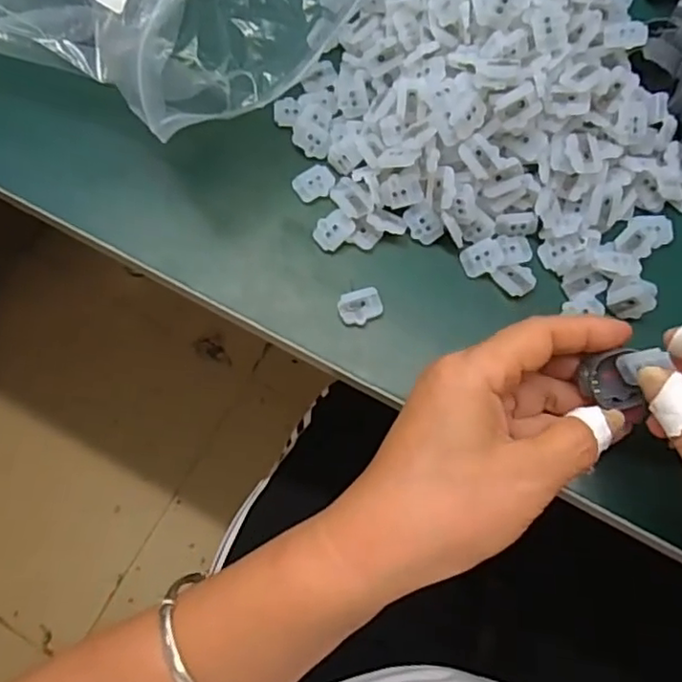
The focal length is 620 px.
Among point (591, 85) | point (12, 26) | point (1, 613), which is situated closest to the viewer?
point (591, 85)

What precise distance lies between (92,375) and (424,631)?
748 mm

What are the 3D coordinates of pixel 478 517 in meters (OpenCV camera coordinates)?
(0.048, 0.061, 0.220)

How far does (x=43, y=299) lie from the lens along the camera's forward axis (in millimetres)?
1073

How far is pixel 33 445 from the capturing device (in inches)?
41.35

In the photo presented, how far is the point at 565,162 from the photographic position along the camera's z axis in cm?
31.2

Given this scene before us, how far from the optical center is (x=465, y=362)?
237 millimetres

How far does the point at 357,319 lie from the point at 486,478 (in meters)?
0.122

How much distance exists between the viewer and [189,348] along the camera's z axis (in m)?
1.089

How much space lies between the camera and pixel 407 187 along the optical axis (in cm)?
32.1

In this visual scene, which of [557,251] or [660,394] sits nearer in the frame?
[660,394]

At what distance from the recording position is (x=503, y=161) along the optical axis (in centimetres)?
30.7

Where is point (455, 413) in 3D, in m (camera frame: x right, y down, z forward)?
(0.043, 0.027, 0.230)

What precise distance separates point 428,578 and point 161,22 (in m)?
0.251

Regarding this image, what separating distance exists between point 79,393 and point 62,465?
0.387ft

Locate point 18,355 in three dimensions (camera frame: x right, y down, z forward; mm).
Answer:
(-545, 23, 1073)

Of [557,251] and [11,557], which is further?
[11,557]

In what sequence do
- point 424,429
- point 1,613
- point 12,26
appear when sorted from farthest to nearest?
point 1,613
point 12,26
point 424,429

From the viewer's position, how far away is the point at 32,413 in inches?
41.76

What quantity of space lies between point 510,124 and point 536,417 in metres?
0.142

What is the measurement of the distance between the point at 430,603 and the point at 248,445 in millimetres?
597

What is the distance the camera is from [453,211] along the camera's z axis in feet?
1.042

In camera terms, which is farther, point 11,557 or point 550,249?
point 11,557
